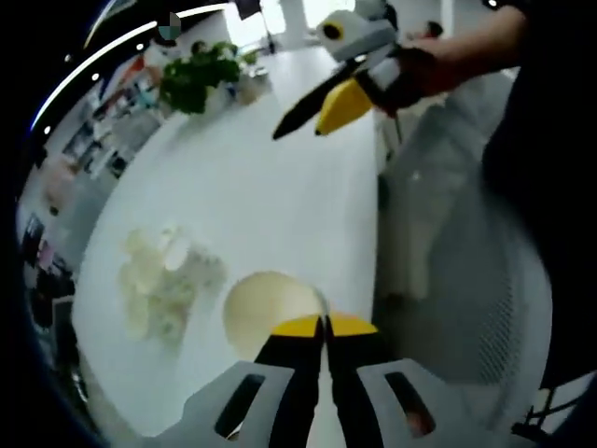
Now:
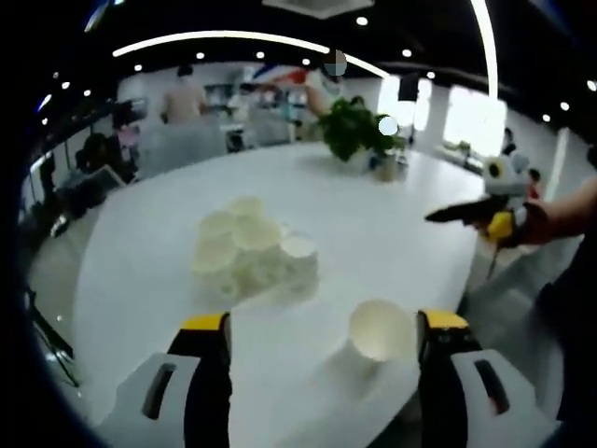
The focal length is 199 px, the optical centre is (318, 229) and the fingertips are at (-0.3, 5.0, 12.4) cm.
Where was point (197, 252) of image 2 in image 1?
[129, 316]
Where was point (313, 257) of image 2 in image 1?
[192, 254]
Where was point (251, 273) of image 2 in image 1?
[172, 298]
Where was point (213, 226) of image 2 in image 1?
[125, 282]
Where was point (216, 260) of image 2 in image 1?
[142, 314]
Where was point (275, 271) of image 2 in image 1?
[184, 282]
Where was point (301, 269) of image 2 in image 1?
[191, 271]
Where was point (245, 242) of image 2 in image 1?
[143, 284]
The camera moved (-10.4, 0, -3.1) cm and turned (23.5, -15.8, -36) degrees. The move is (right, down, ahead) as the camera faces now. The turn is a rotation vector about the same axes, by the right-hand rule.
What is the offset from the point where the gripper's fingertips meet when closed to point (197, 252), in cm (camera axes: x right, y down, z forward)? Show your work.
Same point in image 1: (129, 316)
Lens distortion: too large to triangulate
Estimated depth ≈ 24.1 cm
Right of the camera ≈ -17.0 cm
Down from the camera ≈ 3.2 cm
From the fingertips = (right, down, depth) − fingertips = (-17.0, 3.2, 24.1) − (-0.3, 5.0, 12.4) = (-16.7, -1.8, 11.7) cm
Is that point where the fingertips would close? no
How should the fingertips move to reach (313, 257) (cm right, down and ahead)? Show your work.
Same point in image 1: (192, 254)
Lens distortion: too large to triangulate
Estimated depth ≈ 26.2 cm
Right of the camera = (x − centre x) × depth / focal length = (313 − 318) × 26.2 / 199 = -0.7 cm
Down from the camera = (y − centre y) × depth / focal length = (257 − 229) × 26.2 / 199 = 3.7 cm
From the fingertips = (right, down, depth) − fingertips = (-0.7, 3.7, 26.2) − (-0.3, 5.0, 12.4) = (-0.4, -1.3, 13.8) cm
Is that point where the fingertips would close? no
